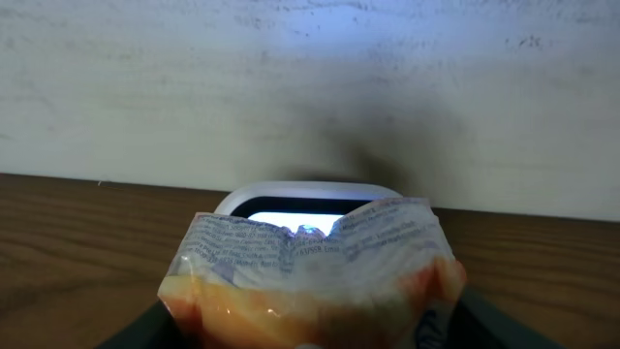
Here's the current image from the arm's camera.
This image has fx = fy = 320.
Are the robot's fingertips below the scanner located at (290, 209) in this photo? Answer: Yes.
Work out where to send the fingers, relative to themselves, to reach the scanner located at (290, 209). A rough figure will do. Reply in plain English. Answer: For the jaws to reach the scanner located at (290, 209), they need to travel 0.01 meters left, 0.00 meters up and 0.04 meters forward.
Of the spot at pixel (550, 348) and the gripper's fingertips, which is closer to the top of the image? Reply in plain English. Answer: The gripper's fingertips are closer to the top edge than the spot at pixel (550, 348).
